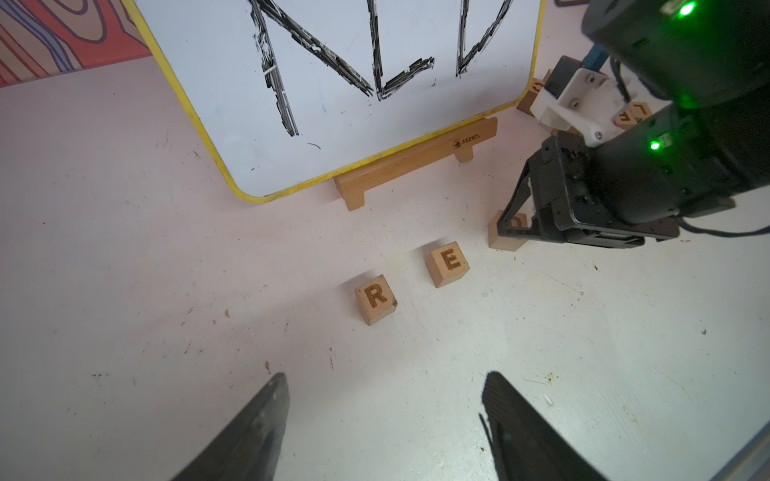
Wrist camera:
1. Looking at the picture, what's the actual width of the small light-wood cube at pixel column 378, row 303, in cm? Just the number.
3.0
